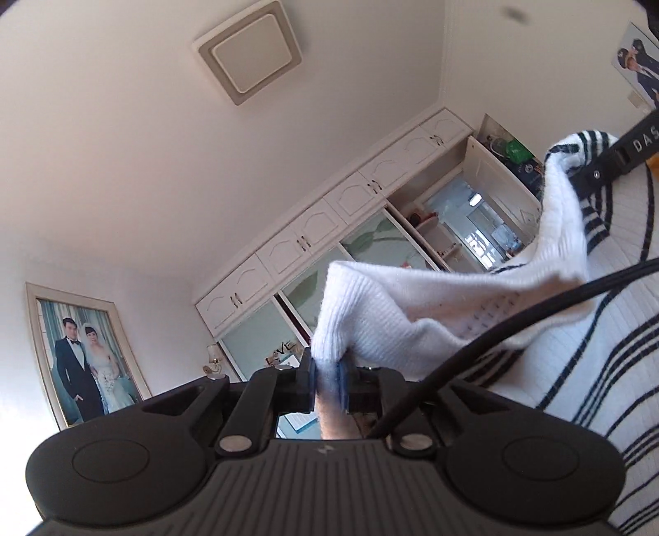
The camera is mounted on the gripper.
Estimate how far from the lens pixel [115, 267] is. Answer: Estimated at 189.8 cm.
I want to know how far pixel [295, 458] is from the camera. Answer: The camera is 5.7 cm from pixel [295, 458].
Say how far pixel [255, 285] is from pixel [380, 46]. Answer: Straight line: 225.7 cm.
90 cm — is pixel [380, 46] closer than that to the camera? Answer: no
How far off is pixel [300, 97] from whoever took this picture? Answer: Estimated at 177.0 cm.
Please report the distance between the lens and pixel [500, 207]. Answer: I'd estimate 289.6 cm.
